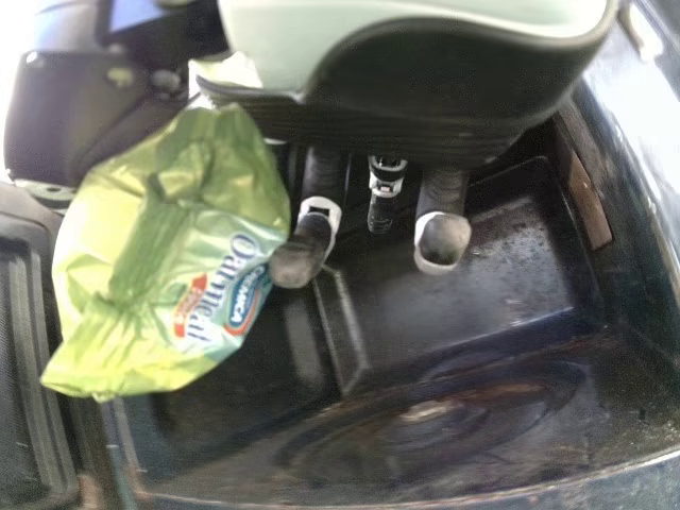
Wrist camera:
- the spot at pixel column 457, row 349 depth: 41.6 centimetres
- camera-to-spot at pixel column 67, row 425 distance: 18.5 centimetres
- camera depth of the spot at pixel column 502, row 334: 38.7 centimetres
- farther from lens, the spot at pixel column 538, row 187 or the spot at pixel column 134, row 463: the spot at pixel column 538, row 187
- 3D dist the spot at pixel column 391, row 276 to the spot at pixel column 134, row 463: 34.7 centimetres
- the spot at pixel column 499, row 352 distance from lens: 36.9 centimetres
